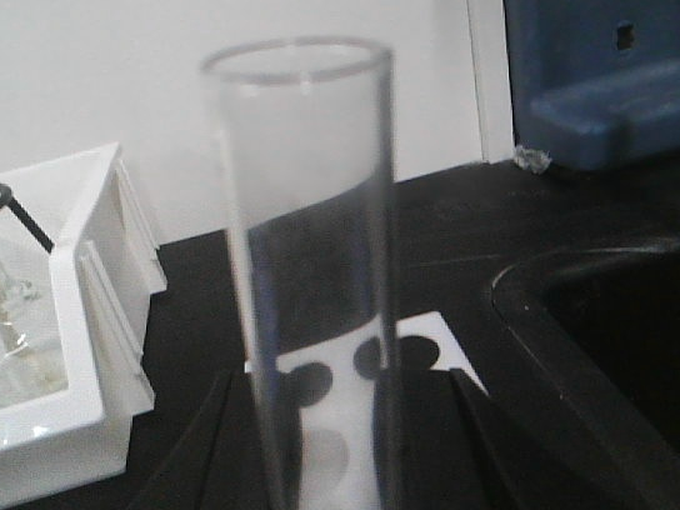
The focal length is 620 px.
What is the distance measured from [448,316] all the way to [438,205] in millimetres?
155

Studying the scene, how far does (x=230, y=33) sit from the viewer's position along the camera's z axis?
0.475 metres

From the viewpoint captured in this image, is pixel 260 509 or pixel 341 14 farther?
pixel 341 14

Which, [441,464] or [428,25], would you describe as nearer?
[441,464]

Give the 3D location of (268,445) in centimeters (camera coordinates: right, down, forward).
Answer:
(-1.0, 2.7, 8.8)

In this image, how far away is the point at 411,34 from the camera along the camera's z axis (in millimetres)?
501

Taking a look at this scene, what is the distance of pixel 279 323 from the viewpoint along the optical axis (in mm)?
84

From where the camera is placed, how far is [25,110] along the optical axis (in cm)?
47.6

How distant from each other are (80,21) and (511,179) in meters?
0.358

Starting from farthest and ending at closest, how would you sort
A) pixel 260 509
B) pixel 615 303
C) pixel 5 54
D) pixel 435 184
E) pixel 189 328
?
pixel 435 184
pixel 5 54
pixel 189 328
pixel 615 303
pixel 260 509

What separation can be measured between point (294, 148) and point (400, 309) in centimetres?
31.4

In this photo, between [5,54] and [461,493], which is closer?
[461,493]

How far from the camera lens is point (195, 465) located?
85mm

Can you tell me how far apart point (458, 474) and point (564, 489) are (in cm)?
1.4

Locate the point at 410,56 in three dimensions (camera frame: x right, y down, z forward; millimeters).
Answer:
(59, -164, 509)

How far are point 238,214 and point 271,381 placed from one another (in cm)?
2.4

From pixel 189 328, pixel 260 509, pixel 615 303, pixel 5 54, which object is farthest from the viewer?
pixel 5 54

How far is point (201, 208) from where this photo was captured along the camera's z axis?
53.4 centimetres

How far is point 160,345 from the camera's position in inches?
15.52

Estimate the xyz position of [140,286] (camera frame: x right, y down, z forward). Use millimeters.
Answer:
(-134, 22, 415)

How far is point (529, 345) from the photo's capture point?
0.330 m

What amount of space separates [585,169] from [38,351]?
0.397 meters

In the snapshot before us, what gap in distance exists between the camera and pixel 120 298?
349 millimetres
